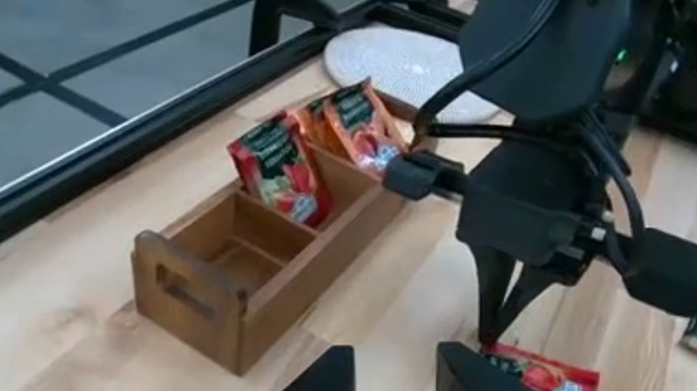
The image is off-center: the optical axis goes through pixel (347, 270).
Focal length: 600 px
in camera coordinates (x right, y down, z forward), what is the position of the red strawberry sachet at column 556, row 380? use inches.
(5.1, 2.7, 14.3)
